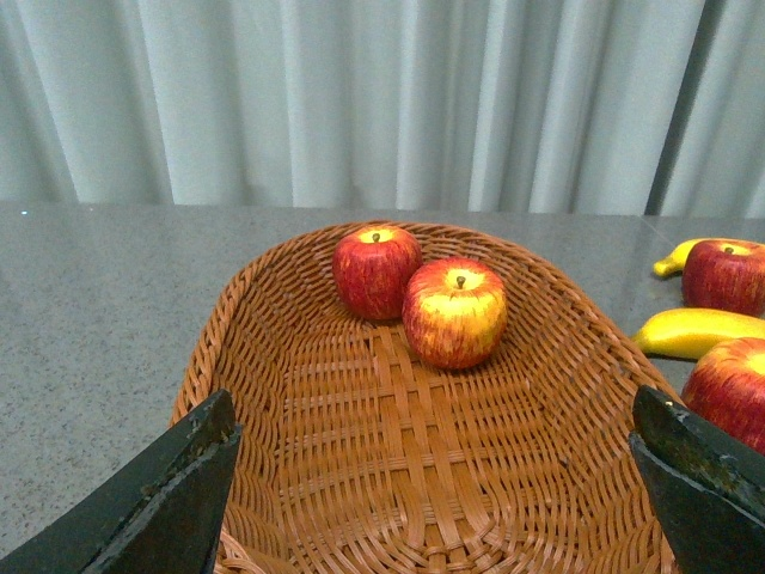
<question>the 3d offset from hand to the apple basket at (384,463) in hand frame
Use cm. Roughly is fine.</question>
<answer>Left 1 cm; down 14 cm; forward 10 cm.</answer>
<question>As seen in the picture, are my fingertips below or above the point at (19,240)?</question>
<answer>Below.</answer>
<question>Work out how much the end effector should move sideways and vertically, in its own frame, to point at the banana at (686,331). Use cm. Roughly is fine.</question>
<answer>Right 22 cm; down 13 cm.</answer>
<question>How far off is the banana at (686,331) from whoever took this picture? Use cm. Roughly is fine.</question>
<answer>36 cm.</answer>
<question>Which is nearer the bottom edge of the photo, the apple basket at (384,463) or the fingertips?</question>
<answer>The apple basket at (384,463).</answer>
